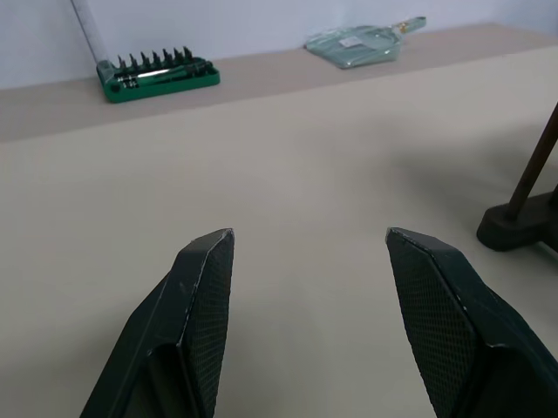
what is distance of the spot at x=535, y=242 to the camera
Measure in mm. 203 mm
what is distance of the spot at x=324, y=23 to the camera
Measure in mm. 594 mm
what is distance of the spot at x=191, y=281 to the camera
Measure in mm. 68 mm
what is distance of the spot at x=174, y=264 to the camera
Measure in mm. 74 mm
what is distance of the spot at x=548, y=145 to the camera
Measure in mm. 173 mm
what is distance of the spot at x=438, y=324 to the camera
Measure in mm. 71 mm
